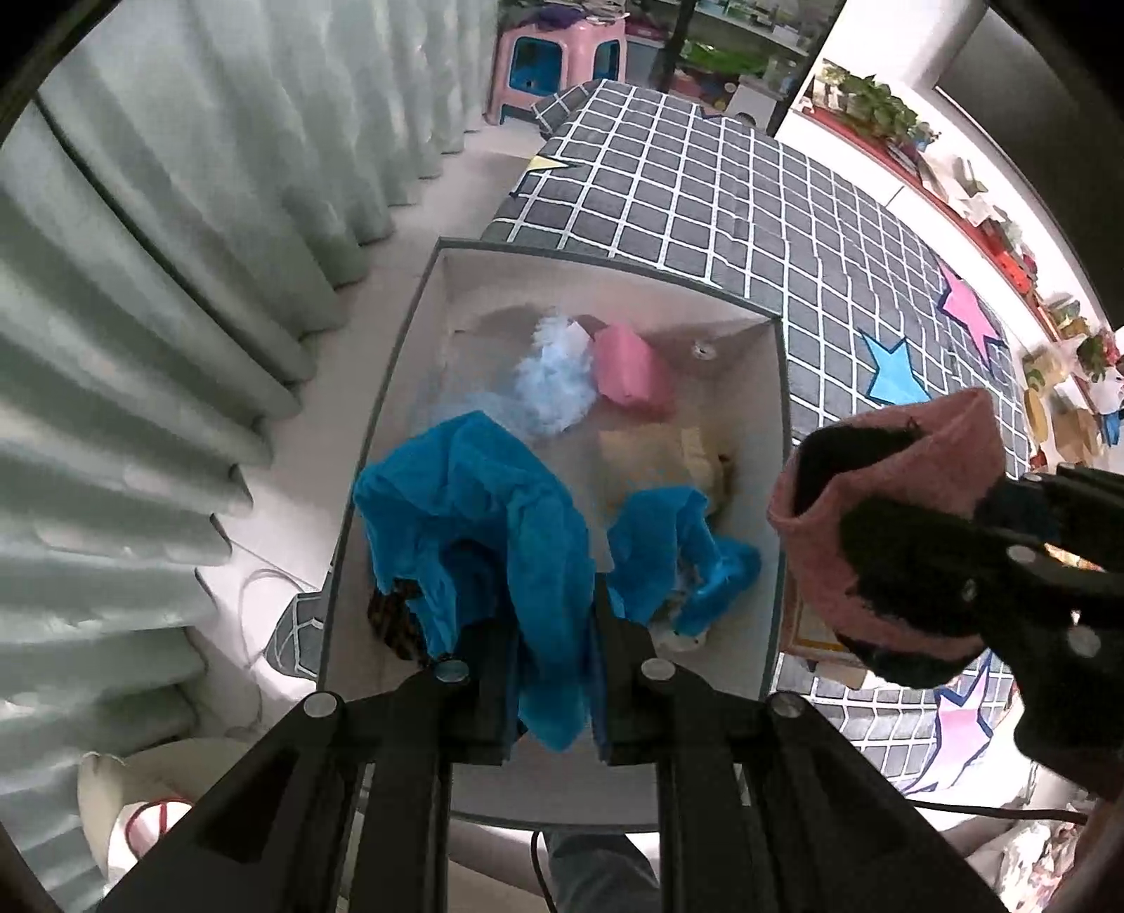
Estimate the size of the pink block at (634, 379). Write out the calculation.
Physical span ≈ 4.7 cm
Edge pixels: (634, 331), (634, 408)
Apparent span = 408 - 331 = 77 px
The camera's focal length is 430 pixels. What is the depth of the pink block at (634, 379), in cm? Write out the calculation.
Depth = focal length × physical span / apparent span = 430 × 4.7 / 77 = 26.2 cm
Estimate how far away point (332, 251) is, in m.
0.77
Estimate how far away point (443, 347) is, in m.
0.28
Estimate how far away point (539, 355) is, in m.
0.25
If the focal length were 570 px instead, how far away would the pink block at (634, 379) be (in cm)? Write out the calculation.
Depth = focal length × physical span / apparent span = 570 × 4.7 / 77 = 34.8 cm
